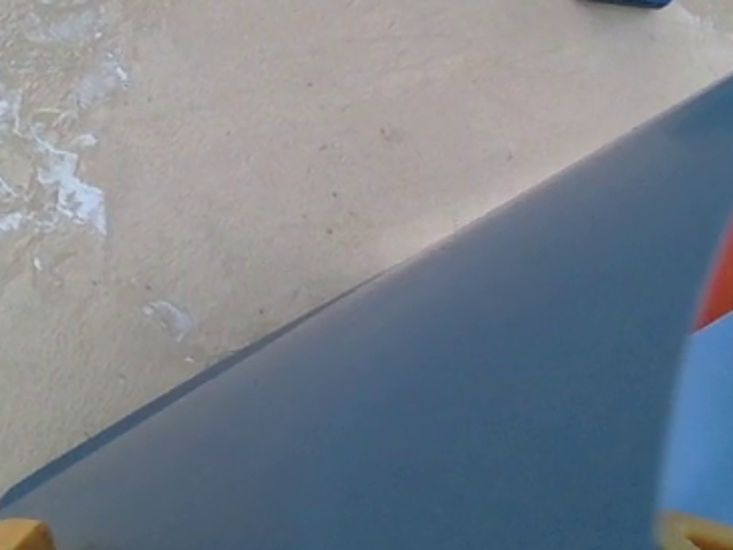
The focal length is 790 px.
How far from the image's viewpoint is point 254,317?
24.3cm

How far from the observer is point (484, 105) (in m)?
0.315

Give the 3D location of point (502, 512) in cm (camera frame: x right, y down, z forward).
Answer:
(1.2, 2.0, 6.9)

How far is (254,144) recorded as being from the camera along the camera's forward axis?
255mm

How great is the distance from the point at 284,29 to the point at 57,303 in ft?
0.409

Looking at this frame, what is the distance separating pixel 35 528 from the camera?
8.8cm

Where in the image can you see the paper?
[446,448]

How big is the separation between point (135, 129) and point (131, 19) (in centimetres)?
3.7

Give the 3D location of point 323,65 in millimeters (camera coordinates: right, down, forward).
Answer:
(-16, -74, 277)

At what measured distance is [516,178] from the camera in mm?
317

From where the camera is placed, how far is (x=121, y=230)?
0.225 metres

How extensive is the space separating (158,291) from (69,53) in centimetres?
7.6

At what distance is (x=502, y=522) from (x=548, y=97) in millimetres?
293

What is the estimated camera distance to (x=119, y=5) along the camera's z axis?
239mm

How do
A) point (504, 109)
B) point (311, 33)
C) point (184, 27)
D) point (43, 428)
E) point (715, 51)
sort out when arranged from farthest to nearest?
point (715, 51), point (504, 109), point (311, 33), point (184, 27), point (43, 428)

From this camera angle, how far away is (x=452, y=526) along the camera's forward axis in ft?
0.229

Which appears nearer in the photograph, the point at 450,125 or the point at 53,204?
the point at 53,204

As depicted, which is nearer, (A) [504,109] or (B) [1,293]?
(B) [1,293]
